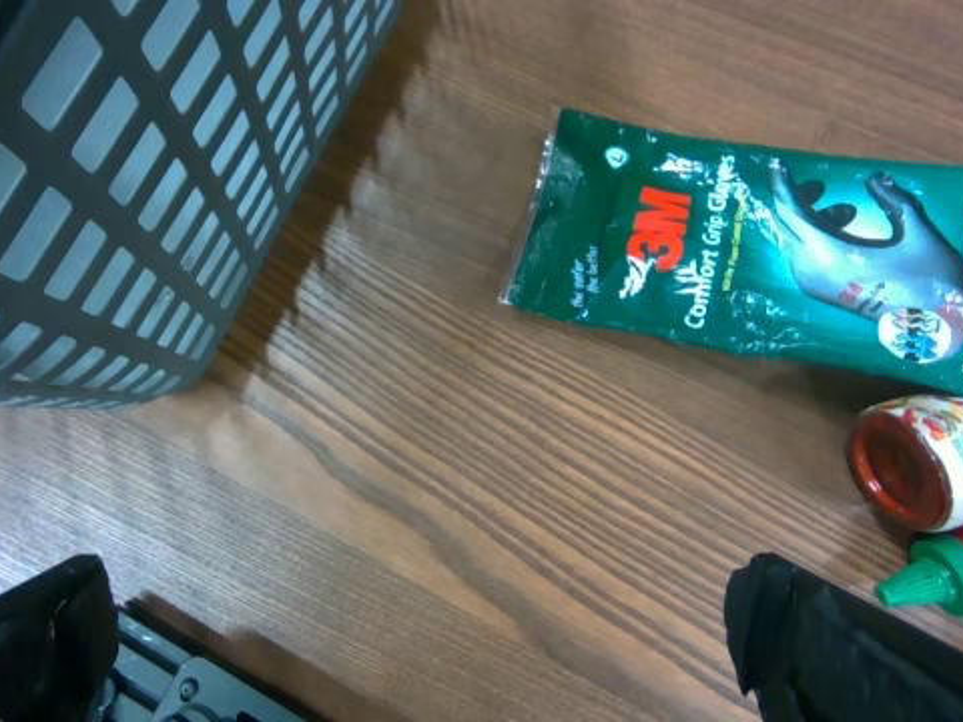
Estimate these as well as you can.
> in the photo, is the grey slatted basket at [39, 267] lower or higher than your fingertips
higher
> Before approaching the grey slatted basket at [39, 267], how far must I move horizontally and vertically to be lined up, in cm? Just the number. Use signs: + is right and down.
[-11.0, -1.6]
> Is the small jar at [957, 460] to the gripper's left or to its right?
right
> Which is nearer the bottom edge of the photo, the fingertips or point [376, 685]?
point [376, 685]
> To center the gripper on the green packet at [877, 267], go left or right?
right
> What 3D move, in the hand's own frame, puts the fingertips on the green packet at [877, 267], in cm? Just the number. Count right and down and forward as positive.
[23.7, 3.3, 25.9]
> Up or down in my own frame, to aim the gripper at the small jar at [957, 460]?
down
